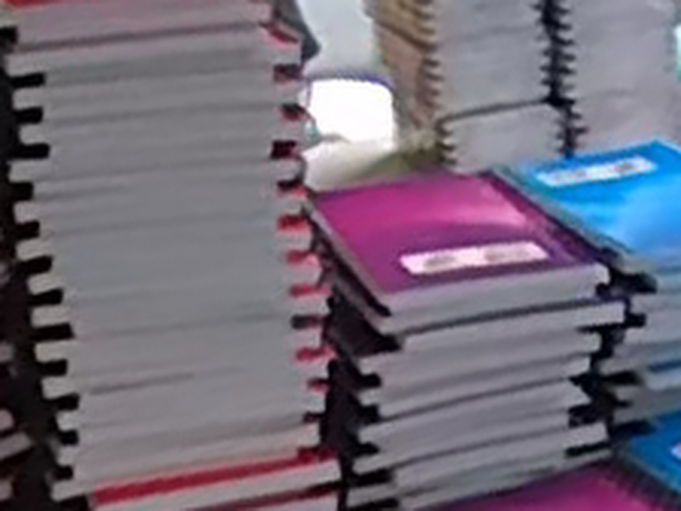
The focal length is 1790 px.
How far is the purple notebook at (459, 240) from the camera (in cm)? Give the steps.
Opposite edges: (314, 203), (606, 279)
Real size ~ 11.4 cm
Size in pixels = sqrt((606 - 314)**2 + (279 - 203)**2) = 302 px
Distance = focal length * real size / size in pixels = 1790 * 11.4 / 302 = 67.6 cm
